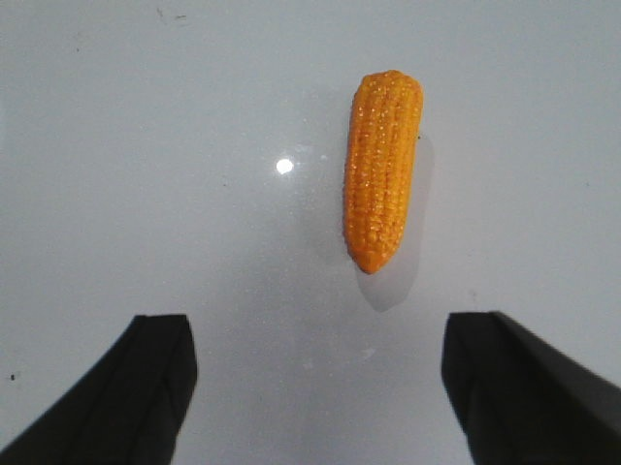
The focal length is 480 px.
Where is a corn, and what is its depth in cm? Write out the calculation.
Position in the image: (386, 108)
Edge pixels: (363, 270), (392, 71)
Apparent size = sqrt((392 - 363)**2 + (270 - 71)**2) = 201 px
Real size ~ 13.1 cm
Depth = focal length * real size / apparent size = 480 * 13.1 / 201 = 31.3 cm
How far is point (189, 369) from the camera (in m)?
0.107
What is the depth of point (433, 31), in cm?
37.5
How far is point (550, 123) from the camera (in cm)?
32.8
